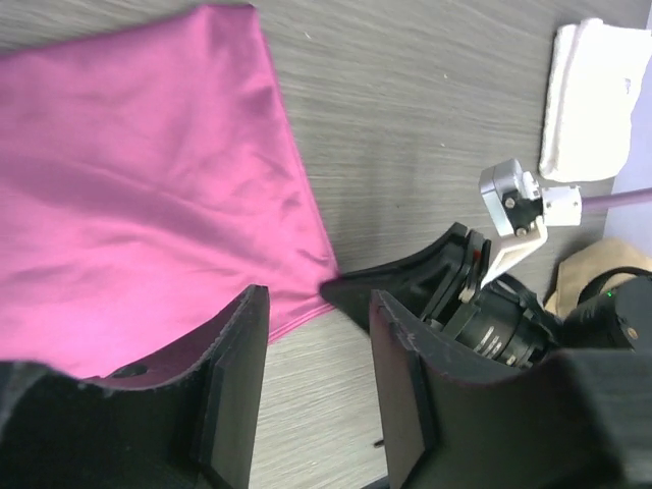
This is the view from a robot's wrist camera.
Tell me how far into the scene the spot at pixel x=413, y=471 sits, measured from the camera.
0.082 m

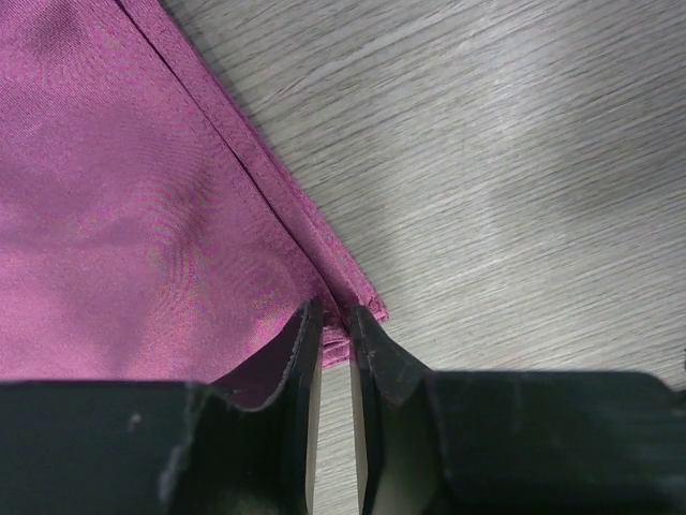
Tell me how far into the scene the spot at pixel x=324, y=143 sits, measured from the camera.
0.131 m

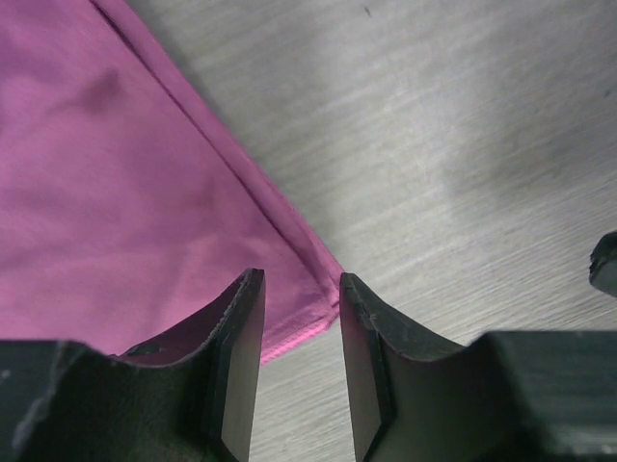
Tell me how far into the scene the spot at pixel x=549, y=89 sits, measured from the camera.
0.161 m

